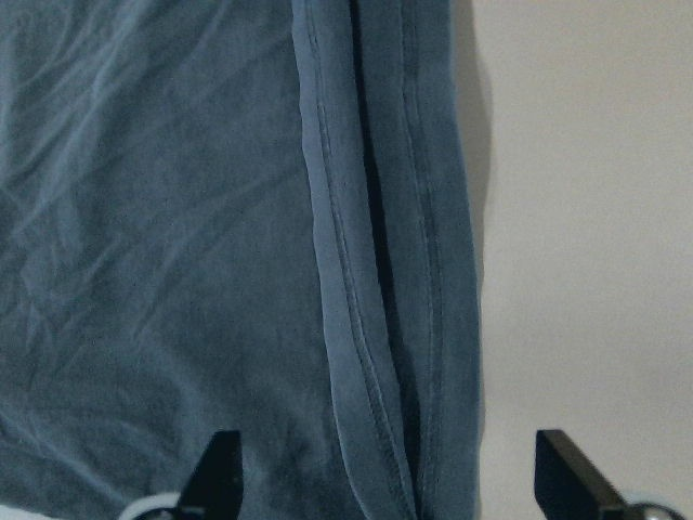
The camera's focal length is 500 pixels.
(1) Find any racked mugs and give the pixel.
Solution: I can't spot any racked mugs.
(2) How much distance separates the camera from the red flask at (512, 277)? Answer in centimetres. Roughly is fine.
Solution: I can't answer that: there isn't a red flask in the photo.
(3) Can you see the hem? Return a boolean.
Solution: True
